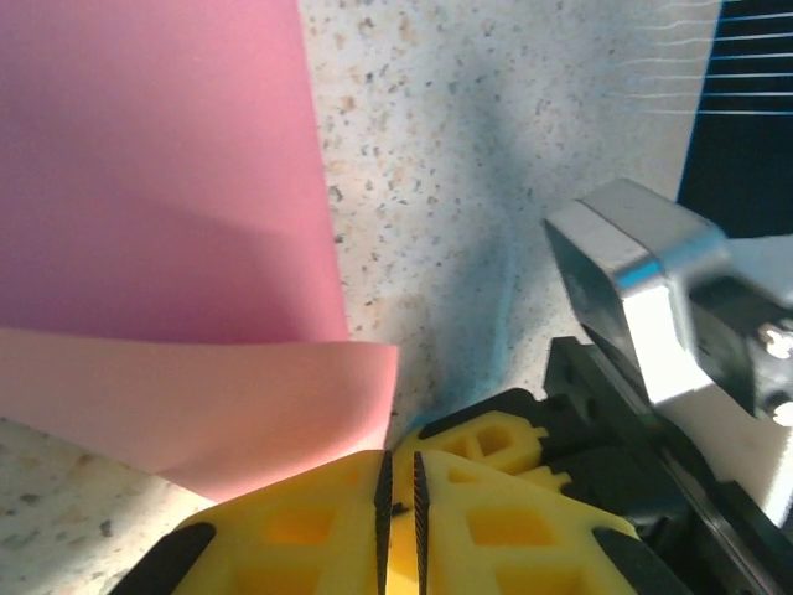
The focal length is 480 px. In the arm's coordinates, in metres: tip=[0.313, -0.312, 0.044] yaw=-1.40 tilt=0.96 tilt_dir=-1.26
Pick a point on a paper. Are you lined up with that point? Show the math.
Paper: pixel (161, 187)
Going straight down, the gripper lands at: (294, 419)
Offset right in the image ≈ -0.021 m
Offset up in the image ≈ 0.054 m
Image right, in the arm's axes = (cos(yaw), sin(yaw)) = (cos(-1.40), sin(-1.40)) = (0.170, -0.985)
Image up, in the arm's axes = (-sin(yaw), cos(yaw)) = (0.985, 0.170)
Move = offset right · image right + offset up · image up = -0.021 · (0.170, -0.985) + 0.054 · (0.985, 0.170) = (0.050, 0.030) m
Target = tip + move = (0.313, -0.312) + (0.050, 0.030) = (0.363, -0.282) m
Length of the move = √(0.050² + 0.030²) = 0.058 m
Lined up (within 0.02 m)? 0.058 ≥ 0.02, so no
